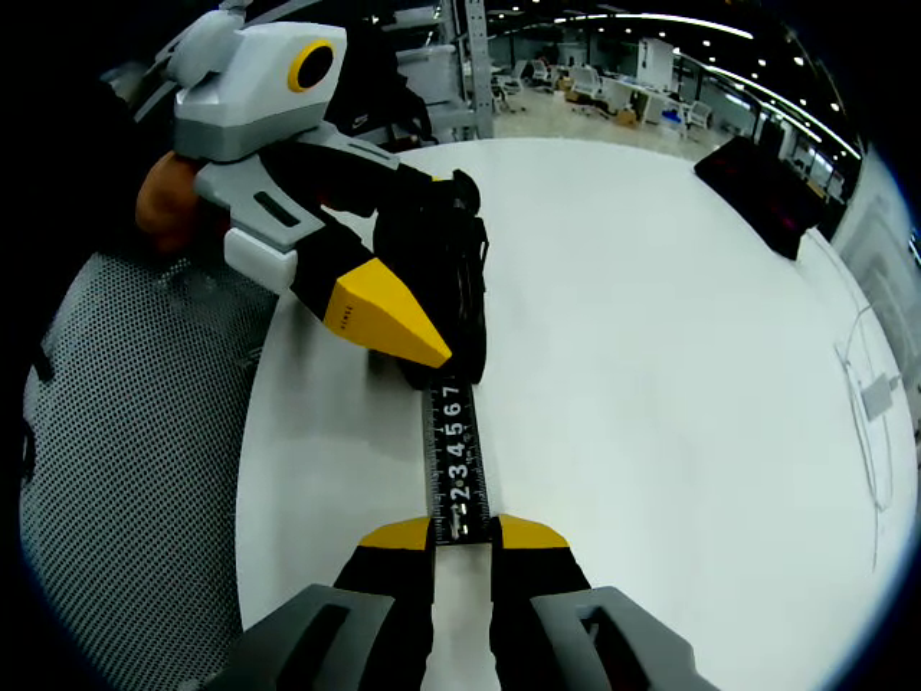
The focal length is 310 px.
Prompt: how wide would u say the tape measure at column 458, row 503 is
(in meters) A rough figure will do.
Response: 0.02

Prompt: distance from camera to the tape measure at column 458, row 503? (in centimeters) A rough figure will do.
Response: 11

